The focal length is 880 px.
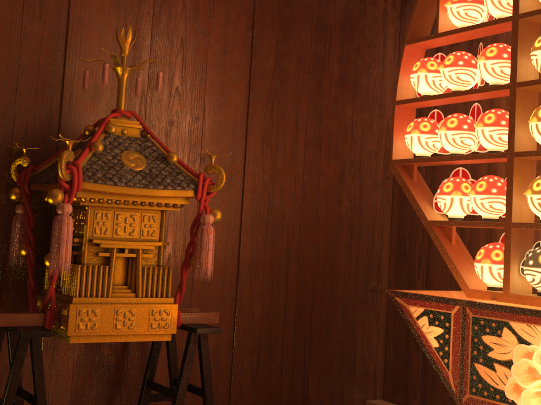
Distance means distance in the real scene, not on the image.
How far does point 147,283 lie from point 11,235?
57cm

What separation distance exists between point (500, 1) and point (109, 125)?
1394 millimetres

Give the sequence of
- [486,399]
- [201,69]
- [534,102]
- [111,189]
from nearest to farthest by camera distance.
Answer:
[486,399]
[534,102]
[111,189]
[201,69]

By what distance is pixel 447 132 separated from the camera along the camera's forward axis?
2973 mm

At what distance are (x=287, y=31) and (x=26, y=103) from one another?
3.96 ft

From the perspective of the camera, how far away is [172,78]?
3657 millimetres

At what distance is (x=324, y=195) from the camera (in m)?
4.04

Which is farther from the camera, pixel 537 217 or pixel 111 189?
pixel 537 217

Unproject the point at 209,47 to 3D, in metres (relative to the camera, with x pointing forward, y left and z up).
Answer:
(3.74, 0.26, 0.66)

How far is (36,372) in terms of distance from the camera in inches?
115

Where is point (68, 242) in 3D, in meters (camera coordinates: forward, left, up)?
(2.85, 0.63, -0.12)

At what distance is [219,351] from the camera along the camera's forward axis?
12.4 feet

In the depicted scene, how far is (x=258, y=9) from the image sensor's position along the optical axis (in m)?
3.85

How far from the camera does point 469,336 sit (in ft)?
8.74

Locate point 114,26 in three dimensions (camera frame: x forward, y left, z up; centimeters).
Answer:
(353, 62, 70)

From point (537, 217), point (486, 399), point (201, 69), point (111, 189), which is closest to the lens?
point (486, 399)

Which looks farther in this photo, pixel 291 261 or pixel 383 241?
pixel 383 241

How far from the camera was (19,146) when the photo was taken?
326 centimetres

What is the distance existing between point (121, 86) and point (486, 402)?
5.45 ft

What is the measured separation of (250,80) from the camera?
12.6ft

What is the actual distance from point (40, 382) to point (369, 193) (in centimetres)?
183

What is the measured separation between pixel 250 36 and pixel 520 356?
1955 mm

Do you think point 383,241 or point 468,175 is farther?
point 383,241
